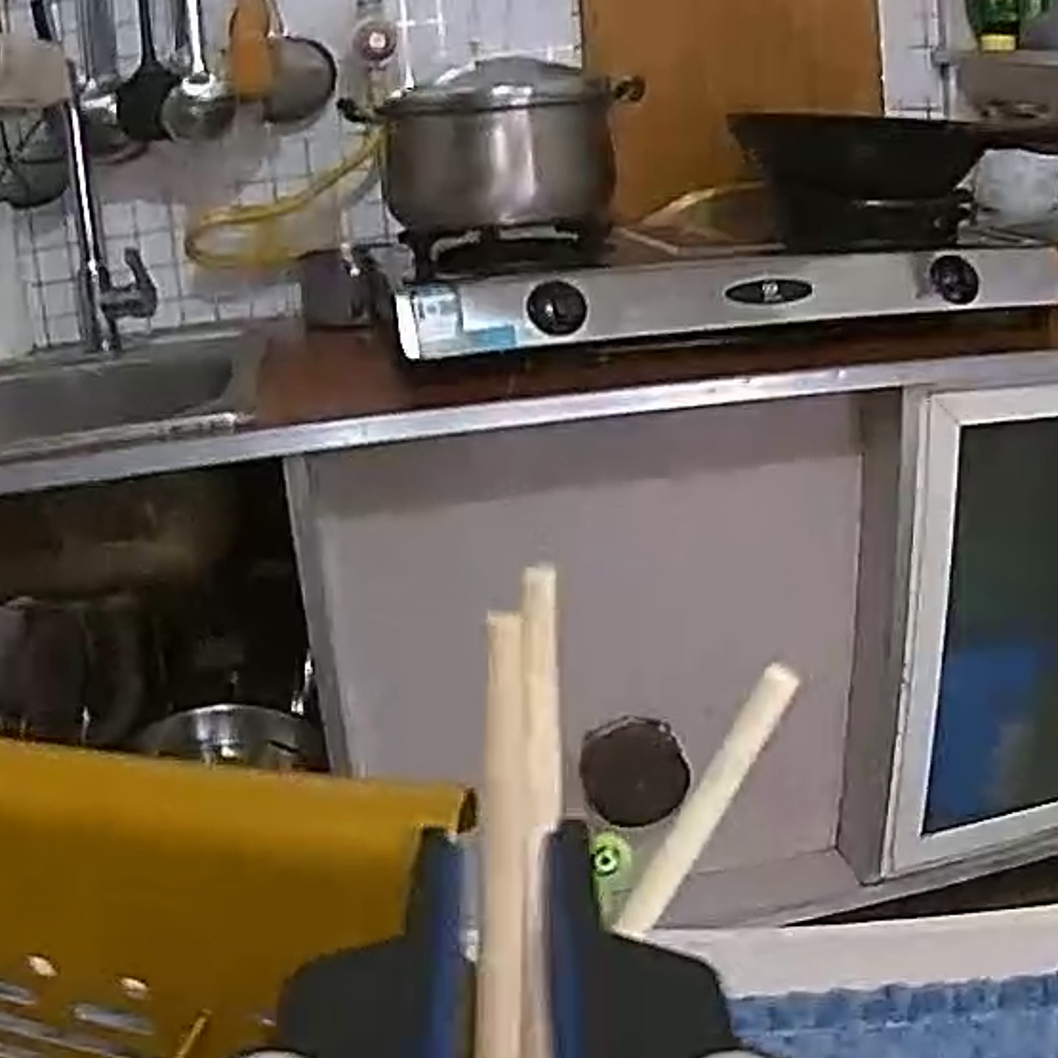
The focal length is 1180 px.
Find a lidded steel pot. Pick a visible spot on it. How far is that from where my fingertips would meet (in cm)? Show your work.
Where the fingertips would meet: at (502, 874), depth ~ 12.9 cm
Lidded steel pot: at (502, 140), depth ~ 110.3 cm
Ahead = object depth - fingertip depth = 110.3 - 12.9 = 97.4 cm
Right of the fingertips ~ 0.8 cm
Down from the fingertips ~ -43.8 cm
Total distance = sqrt(ahead**2 + right**2 + down**2) = sqrt(97.4**2 + 0.8**2 + (-43.8)**2) = 106.8 cm
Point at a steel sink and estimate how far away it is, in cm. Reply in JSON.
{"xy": [35, 406], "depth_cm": 114.2}
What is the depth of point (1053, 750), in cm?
127.2
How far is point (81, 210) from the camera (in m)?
1.29
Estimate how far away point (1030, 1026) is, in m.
0.32
